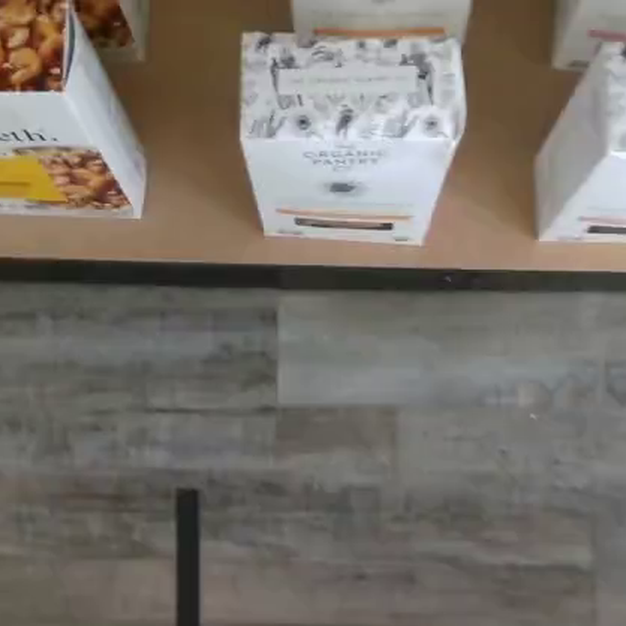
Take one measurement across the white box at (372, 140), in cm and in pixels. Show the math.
True size ≈ 12.0 cm
Edge pixels: (241, 136), (457, 143)
Apparent size = √((457 - 241)² + (143 - 136)²) = 216 px
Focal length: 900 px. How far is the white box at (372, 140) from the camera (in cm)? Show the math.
Depth = focal length × true size / apparent size = 900 × 12.0 / 216 = 50.0 cm
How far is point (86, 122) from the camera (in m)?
0.54
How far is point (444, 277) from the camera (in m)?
0.71
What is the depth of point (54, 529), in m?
0.73
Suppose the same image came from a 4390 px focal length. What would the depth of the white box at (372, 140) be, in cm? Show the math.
Depth = focal length × true size / apparent size = 4390 × 12.0 / 216 = 243.9 cm
